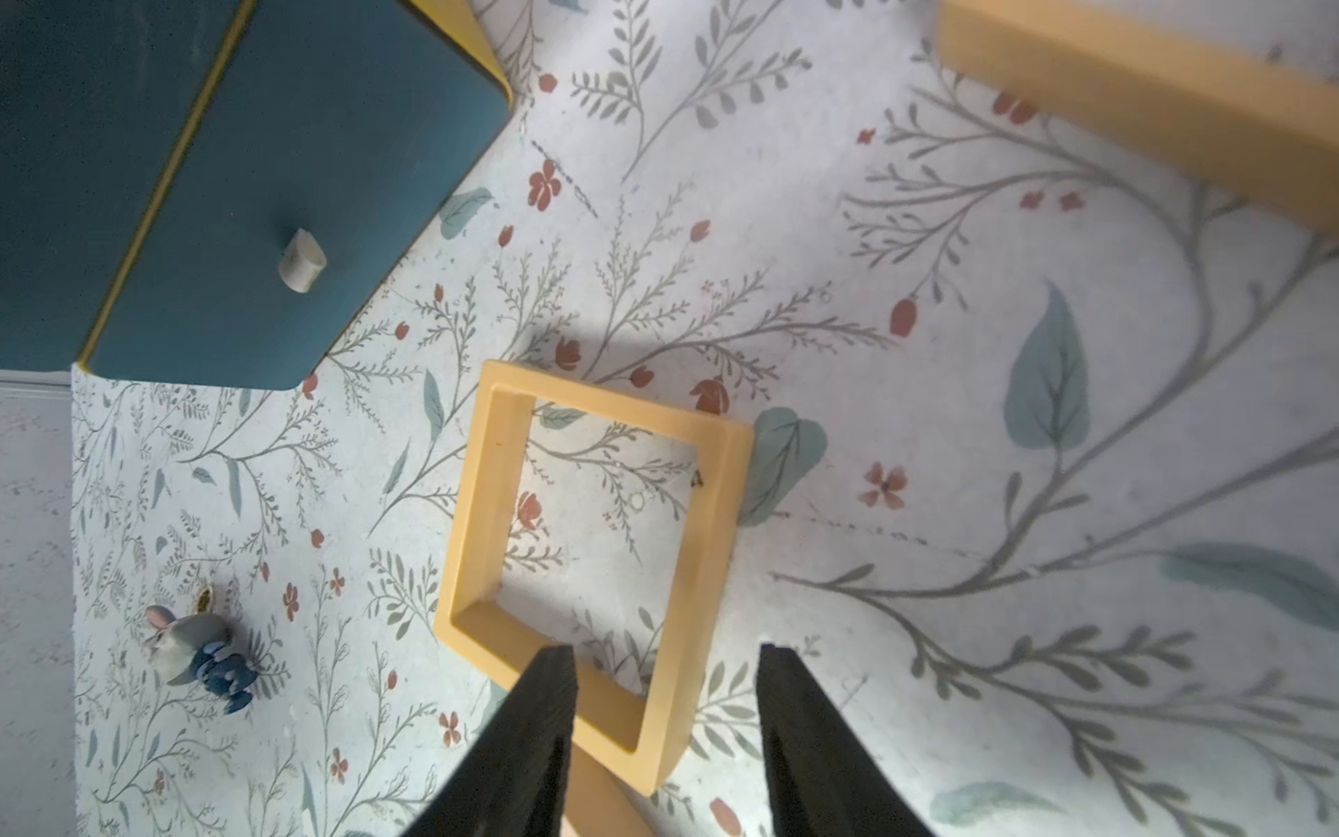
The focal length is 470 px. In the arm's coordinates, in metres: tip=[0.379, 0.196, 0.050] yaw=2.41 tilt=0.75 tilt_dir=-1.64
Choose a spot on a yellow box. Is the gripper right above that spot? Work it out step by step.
Yellow box: pixel (634, 734)
Spot straight below the gripper: (739, 620)
Error right in the image ≈ -0.026 m
Error up in the image ≈ -0.029 m
Image right, in the arm's axes = (cos(yaw), sin(yaw)) = (cos(2.41), sin(2.41)) = (-0.744, 0.668)
Image up, in the arm's axes = (-sin(yaw), cos(yaw)) = (-0.668, -0.744)
Move = error right × image right + error up × image up = -0.026 × (-0.744, 0.668) + (-0.029) × (-0.668, -0.744) = (0.039, 0.004) m
New position = tip + move = (0.379, 0.196) + (0.039, 0.004) = (0.418, 0.200) m
Length of the move = √(0.039² + 0.004²) = 0.039 m
Lined up (within 0.02 m)? 0.039 ≥ 0.02, so no
